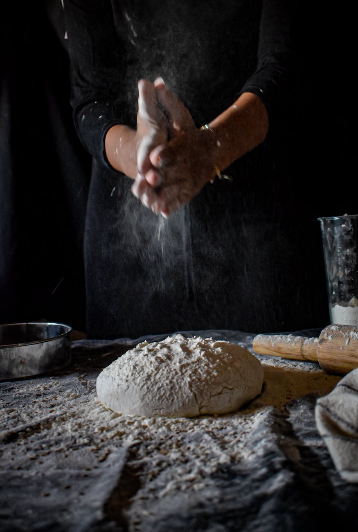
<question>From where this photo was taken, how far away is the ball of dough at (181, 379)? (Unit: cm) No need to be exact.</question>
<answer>Close to 78cm.</answer>
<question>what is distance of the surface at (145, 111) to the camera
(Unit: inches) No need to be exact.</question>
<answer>Maybe 39in.</answer>
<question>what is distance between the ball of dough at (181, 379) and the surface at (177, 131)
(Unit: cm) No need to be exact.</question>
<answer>Around 44cm, point to point.</answer>
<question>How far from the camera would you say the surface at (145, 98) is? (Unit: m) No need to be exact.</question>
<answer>Roughly 0.98m.</answer>
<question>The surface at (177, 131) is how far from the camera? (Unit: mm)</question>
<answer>1020mm from the camera.</answer>
